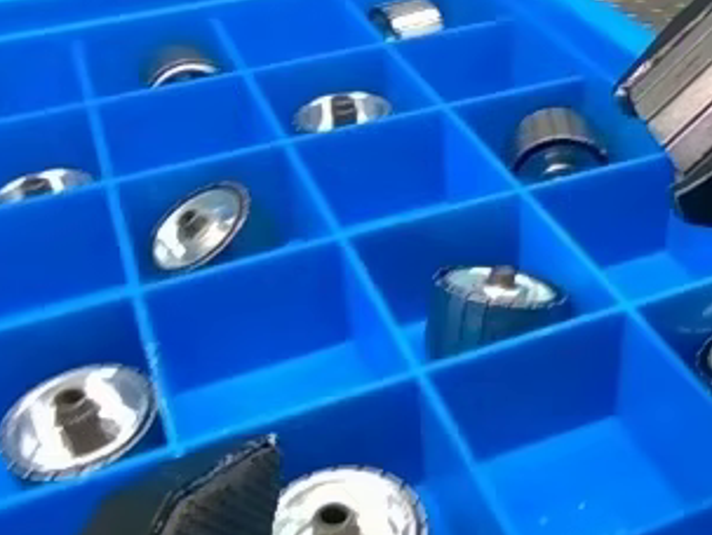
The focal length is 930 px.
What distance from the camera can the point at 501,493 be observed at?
21.0 cm

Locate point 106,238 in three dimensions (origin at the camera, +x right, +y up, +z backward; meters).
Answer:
(-0.070, 0.008, -0.280)

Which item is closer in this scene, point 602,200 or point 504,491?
point 504,491

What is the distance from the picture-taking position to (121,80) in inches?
14.33

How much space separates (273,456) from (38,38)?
0.290 meters

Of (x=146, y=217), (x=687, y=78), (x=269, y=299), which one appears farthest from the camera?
(x=146, y=217)

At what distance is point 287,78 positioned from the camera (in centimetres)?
33.2

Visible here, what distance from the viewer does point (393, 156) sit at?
0.972ft

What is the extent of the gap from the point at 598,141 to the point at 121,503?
22.4 cm

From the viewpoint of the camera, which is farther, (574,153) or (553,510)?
(574,153)

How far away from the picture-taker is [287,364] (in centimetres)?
25.4

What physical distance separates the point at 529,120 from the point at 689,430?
5.07 inches

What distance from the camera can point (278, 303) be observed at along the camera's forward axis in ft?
0.805

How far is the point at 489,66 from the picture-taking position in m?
0.354

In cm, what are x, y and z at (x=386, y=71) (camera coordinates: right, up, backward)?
(1.2, 7.0, -33.9)

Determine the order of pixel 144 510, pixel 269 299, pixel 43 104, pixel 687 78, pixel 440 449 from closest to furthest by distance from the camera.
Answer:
pixel 144 510 → pixel 687 78 → pixel 440 449 → pixel 269 299 → pixel 43 104

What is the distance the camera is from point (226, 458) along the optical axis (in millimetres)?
94

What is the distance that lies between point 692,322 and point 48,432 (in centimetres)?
14.9

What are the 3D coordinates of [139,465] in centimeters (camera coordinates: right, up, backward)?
(-4.2, -3.9, -18.7)

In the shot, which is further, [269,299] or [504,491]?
[269,299]

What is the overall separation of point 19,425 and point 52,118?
0.429 ft

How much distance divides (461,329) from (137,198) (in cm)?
10.6

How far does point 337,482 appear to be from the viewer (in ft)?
0.625
